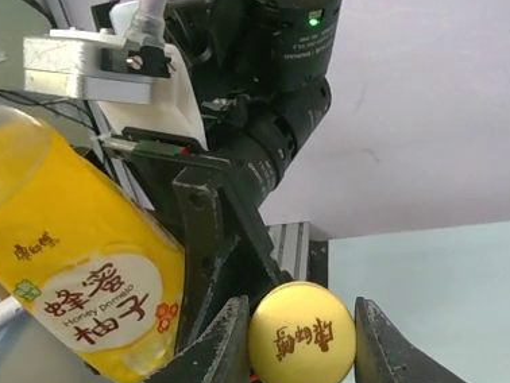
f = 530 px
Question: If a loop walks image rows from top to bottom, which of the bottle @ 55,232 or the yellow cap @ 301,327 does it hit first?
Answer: The bottle

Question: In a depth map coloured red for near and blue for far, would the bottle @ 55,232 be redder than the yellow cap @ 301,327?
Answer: No

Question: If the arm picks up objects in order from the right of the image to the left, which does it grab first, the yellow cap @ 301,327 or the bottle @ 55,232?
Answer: The yellow cap

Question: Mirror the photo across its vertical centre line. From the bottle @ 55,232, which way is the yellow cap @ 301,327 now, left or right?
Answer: Left

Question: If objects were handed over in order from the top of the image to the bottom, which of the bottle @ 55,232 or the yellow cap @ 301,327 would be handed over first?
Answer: The bottle

